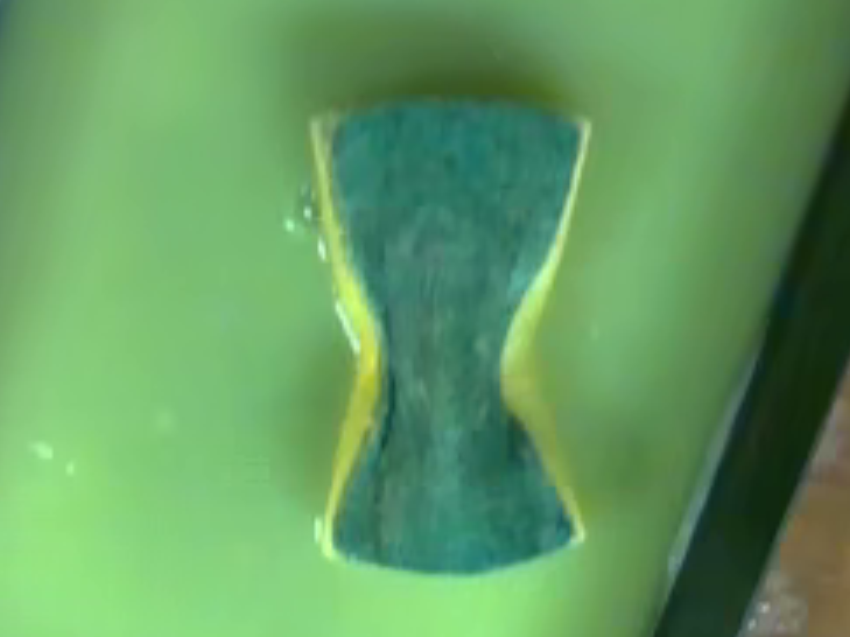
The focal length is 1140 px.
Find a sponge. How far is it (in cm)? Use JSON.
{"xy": [445, 334], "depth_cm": 22.1}
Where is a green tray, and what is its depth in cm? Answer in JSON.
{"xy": [131, 516], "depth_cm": 24.8}
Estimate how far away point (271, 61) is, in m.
0.234
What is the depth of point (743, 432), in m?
0.242
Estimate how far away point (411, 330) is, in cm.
22.1
